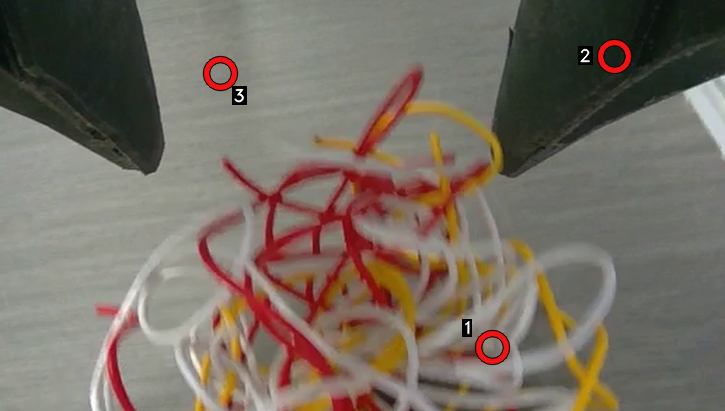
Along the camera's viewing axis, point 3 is 25cm out.
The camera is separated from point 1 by 16cm.
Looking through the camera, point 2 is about 9cm away.
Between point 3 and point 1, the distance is 16cm.
